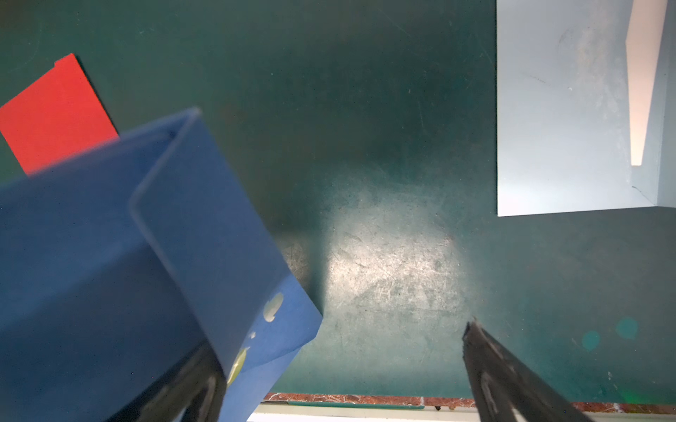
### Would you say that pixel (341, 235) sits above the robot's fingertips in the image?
yes

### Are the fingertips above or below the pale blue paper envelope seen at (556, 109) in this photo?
below

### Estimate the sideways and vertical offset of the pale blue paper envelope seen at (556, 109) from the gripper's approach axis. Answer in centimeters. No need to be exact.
15 centimeters to the right / 7 centimeters up

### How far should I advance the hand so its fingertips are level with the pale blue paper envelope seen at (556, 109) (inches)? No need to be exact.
roughly 5 inches

